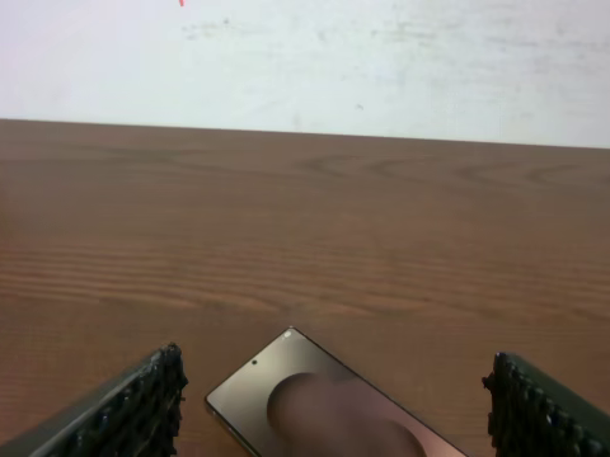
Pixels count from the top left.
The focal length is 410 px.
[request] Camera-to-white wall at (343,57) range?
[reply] 54.4 cm.
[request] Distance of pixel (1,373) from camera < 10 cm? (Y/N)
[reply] N
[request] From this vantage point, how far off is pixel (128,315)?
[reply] The depth is 32.3 cm.
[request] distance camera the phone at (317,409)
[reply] It's 24.7 cm away.
